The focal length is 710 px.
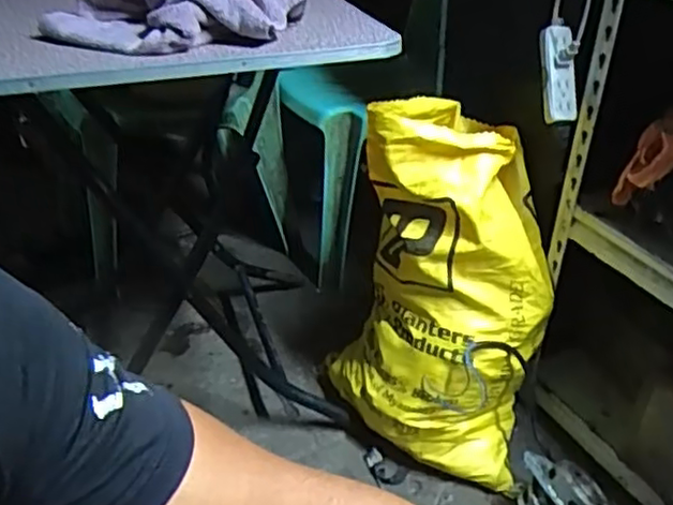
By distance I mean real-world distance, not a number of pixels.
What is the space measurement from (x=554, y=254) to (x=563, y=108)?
255mm

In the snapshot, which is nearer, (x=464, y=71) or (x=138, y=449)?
(x=138, y=449)

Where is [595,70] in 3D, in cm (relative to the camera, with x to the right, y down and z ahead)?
(36.7, -25.9, 100.4)

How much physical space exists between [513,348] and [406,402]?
0.187 meters

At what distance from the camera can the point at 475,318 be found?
1072mm

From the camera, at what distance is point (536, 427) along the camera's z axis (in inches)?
49.89

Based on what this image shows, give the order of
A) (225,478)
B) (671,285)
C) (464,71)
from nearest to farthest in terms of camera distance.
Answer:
(225,478), (671,285), (464,71)

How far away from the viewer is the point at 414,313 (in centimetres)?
111.0

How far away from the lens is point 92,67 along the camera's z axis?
795 mm

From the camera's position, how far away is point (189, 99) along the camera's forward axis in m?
1.519

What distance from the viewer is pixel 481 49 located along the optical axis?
1542mm

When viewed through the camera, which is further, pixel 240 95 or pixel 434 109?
pixel 240 95

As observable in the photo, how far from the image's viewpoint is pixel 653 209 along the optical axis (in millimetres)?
1014

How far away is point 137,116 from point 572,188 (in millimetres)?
947

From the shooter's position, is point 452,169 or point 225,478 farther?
point 452,169

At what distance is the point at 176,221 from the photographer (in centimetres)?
182.3

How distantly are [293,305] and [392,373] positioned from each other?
53.2cm

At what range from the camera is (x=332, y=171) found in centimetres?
155.6

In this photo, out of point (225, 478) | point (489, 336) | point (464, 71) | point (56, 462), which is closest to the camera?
point (56, 462)

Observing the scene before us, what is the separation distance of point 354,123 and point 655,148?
0.667 m

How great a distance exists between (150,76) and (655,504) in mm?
947

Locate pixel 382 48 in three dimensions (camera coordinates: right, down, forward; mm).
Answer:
(55, -244, 845)

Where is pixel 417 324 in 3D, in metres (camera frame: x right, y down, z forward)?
(0.127, 0.113, 1.109)
